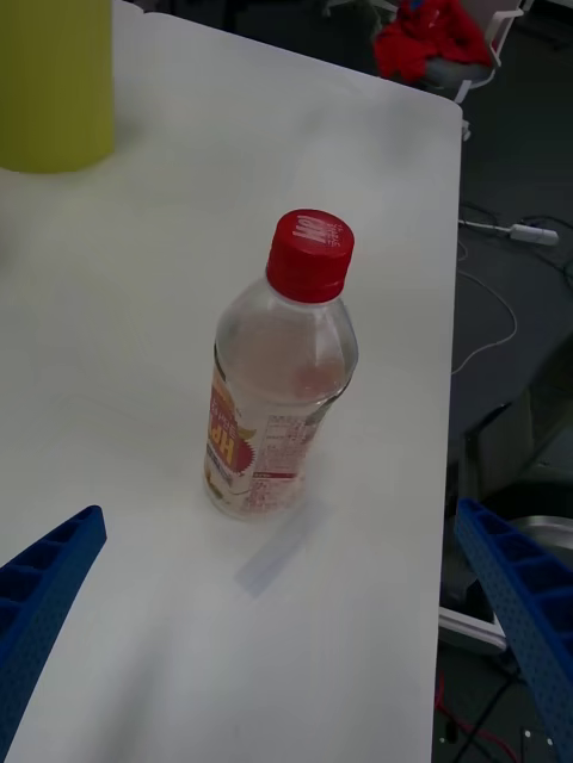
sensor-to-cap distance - 16.6 centimeters
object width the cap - 3.0 centimeters
